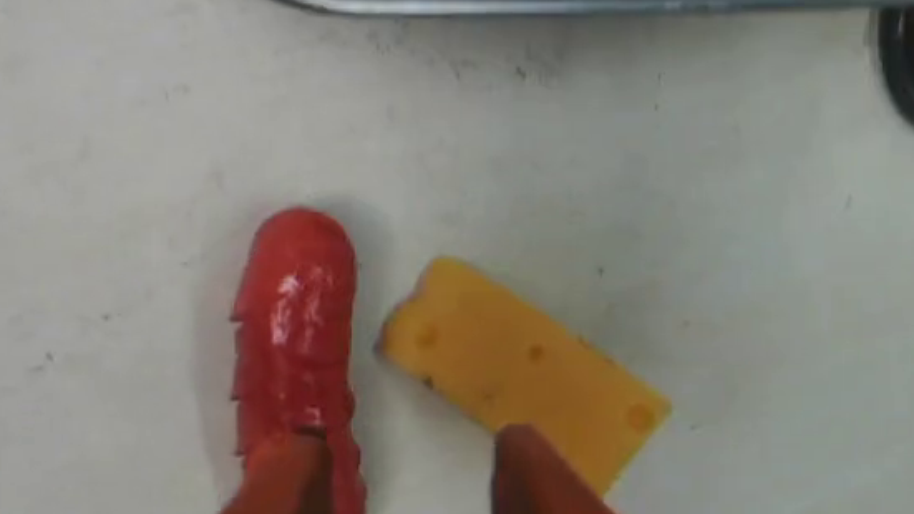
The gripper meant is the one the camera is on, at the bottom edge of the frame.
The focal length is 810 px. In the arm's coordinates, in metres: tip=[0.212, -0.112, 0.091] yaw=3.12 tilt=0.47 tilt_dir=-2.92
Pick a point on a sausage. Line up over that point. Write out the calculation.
Sausage: at (299, 329)
Where the gripper would land: (263, 341)
Offset right in the image ≈ 0.007 m
Offset up in the image ≈ 0.003 m
Image right, in the arm's axes = (cos(yaw), sin(yaw)) = (cos(3.12), sin(3.12)) = (-1.000, 0.022)
Image up, in the arm's axes = (-sin(yaw), cos(yaw)) = (-0.022, -1.000)
Move = offset right * image right + offset up * image up = 0.007 * (-1.000, 0.022) + 0.003 * (-0.022, -1.000) = (-0.007, -0.003) m
Goal = tip + move = (0.212, -0.112) + (-0.007, -0.003) = (0.205, -0.115) m
Distance to move = sqrt((-0.007)^2 + (-0.003)^2) = 0.008 m
Lined up to begin with (within 0.02 m)? 0.008 < 0.02, so yes
